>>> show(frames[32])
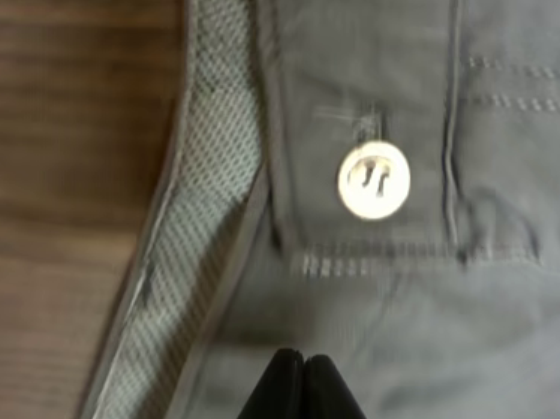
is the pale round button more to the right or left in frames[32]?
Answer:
right
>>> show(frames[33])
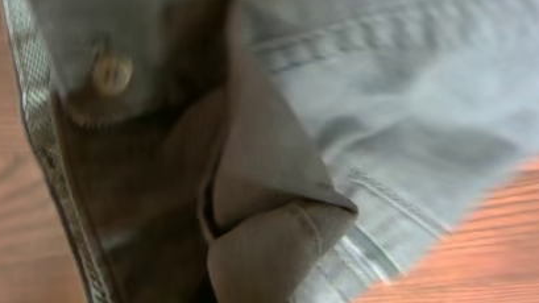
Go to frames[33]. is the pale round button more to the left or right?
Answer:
left
